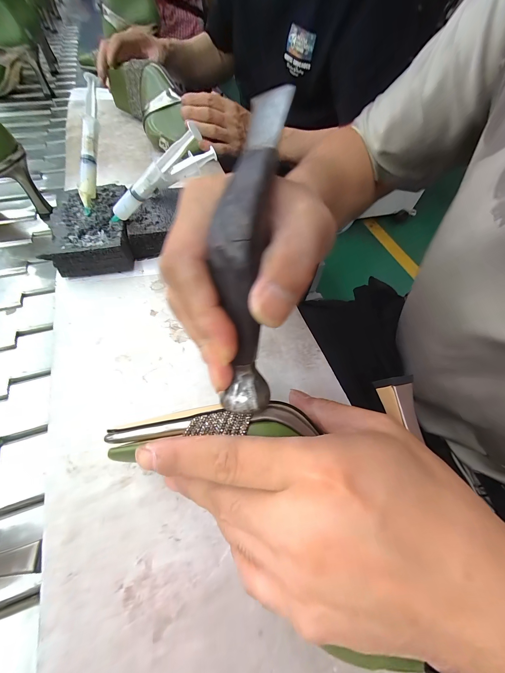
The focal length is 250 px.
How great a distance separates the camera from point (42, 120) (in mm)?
611

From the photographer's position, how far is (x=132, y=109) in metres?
0.522

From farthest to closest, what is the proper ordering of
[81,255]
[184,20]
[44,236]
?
1. [184,20]
2. [44,236]
3. [81,255]

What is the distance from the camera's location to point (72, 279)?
0.914 ft

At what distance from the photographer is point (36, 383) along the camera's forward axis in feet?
0.899

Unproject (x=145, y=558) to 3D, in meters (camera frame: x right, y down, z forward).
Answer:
(-0.071, 0.147, 0.165)

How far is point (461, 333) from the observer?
0.625 ft

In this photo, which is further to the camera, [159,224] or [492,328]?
[159,224]

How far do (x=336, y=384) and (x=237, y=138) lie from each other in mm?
468

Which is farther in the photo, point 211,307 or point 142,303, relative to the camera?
point 142,303

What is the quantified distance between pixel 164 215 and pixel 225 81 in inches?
26.75

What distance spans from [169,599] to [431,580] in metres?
0.155

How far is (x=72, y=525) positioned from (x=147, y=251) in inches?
10.38

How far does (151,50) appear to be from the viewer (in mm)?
474

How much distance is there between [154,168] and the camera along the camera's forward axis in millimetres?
238

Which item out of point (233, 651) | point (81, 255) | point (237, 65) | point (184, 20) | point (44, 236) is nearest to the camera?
point (233, 651)

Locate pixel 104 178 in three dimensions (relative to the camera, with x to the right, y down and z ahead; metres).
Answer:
(-0.233, -0.249, 0.392)

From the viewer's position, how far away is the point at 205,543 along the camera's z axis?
17.2cm

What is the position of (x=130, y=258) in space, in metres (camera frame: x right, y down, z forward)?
(-0.138, -0.089, 0.280)

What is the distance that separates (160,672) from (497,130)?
1.294 ft

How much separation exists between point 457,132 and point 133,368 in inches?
14.19

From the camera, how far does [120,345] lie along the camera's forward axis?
0.799 ft

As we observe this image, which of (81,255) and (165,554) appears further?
(81,255)
